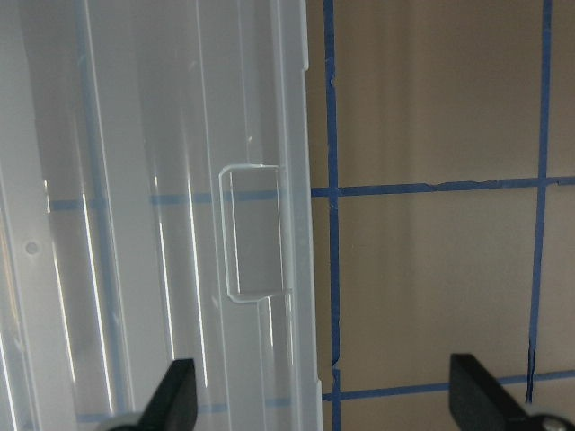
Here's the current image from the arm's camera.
(1) Camera-to-point at (163, 58) range?
Solution: The picture puts the point at (163, 58) at a depth of 0.412 meters.
(2) What's the distance from my viewpoint to the point at (530, 152)?
Solution: In this image, the depth of the point at (530, 152) is roughly 0.461 meters.
(3) How far is the point at (165, 78) from me, looking through this camera?
Solution: The picture puts the point at (165, 78) at a depth of 0.415 meters.
